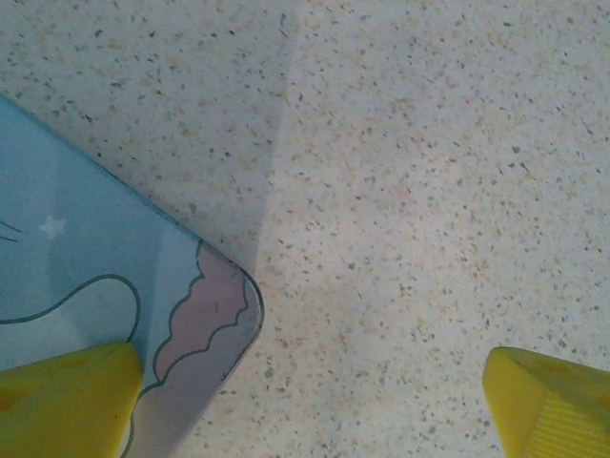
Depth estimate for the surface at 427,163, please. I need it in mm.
189 mm.
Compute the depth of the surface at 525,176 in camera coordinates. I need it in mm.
197 mm.
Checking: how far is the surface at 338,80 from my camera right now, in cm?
19 cm.
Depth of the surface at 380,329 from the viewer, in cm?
18 cm.
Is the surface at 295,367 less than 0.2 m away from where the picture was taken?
Yes.
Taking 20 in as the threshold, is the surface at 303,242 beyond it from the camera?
No.
